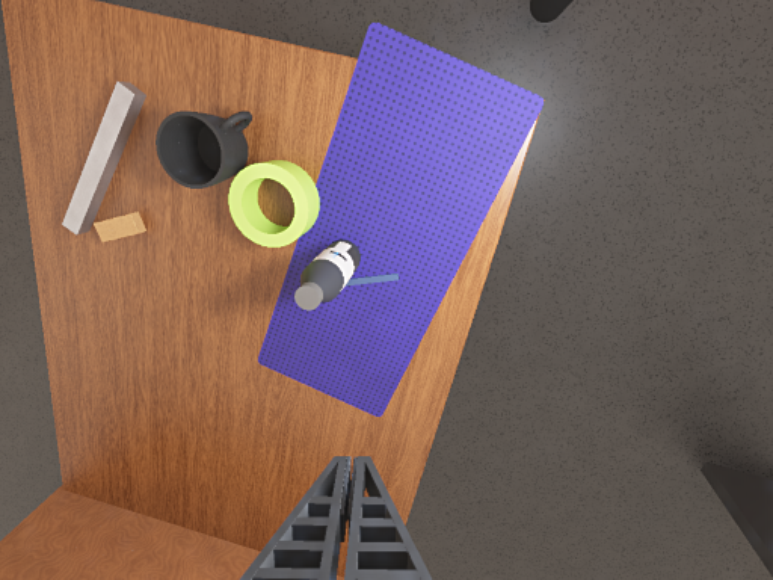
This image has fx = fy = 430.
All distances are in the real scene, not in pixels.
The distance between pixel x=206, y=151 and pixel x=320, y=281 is 280 millimetres.
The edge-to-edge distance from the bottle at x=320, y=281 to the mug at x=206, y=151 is 156 millimetres.
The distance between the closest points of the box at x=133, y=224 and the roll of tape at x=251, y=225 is 179 millimetres.
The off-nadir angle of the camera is 24 deg.
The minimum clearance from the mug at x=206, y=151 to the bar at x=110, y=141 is 80 millimetres.
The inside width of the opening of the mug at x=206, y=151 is 84 millimetres.
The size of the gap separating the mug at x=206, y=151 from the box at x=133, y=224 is 138 millimetres.
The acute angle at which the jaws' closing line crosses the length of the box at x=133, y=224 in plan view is 15 deg.
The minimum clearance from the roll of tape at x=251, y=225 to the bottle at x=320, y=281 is 37 millimetres.
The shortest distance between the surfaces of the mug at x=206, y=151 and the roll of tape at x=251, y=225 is 8 millimetres.
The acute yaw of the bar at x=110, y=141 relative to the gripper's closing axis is 54 deg.
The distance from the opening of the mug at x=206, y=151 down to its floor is 75 millimetres.
